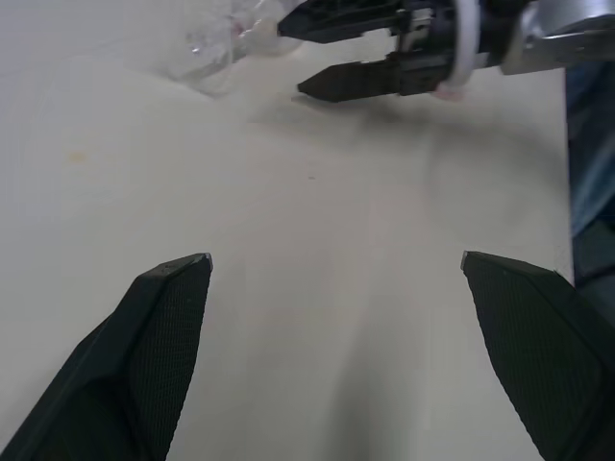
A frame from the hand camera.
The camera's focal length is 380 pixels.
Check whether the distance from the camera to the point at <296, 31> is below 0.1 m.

no

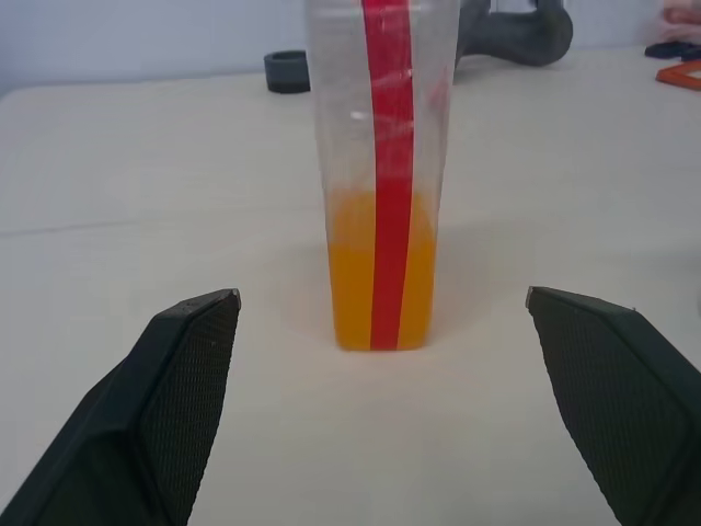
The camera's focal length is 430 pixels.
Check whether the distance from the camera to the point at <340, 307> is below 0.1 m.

no

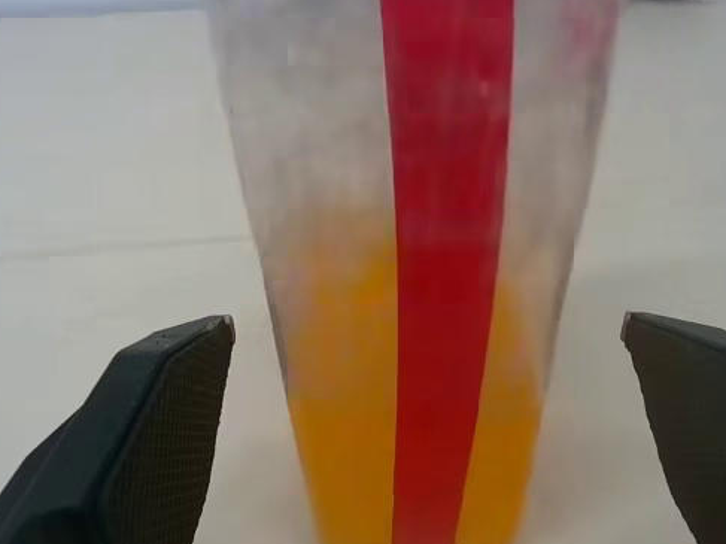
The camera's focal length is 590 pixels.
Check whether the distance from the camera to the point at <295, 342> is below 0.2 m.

yes

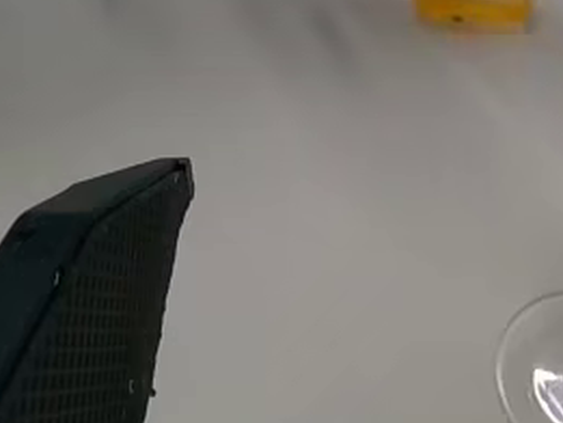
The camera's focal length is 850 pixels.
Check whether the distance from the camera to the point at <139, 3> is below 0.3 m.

no

